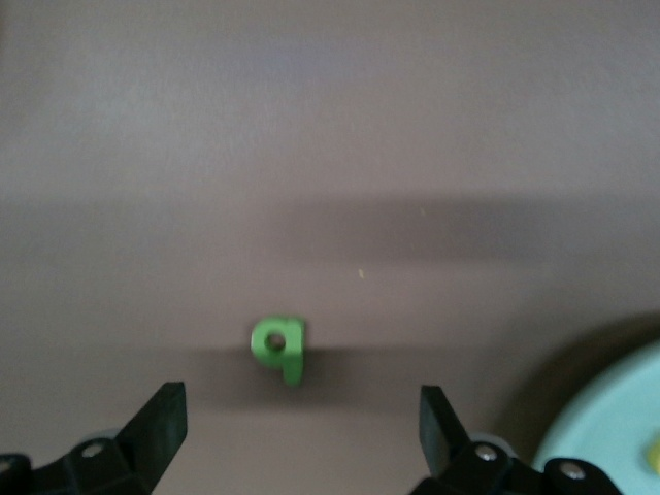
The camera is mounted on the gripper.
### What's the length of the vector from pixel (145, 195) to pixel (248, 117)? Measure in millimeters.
59 millimeters

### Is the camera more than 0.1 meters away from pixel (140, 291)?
yes

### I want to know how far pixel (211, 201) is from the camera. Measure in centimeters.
18.2 centimeters

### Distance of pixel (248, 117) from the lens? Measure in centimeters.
17.5 centimeters

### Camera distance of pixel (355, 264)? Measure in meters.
0.187 meters

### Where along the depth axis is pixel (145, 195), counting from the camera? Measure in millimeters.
182 millimeters

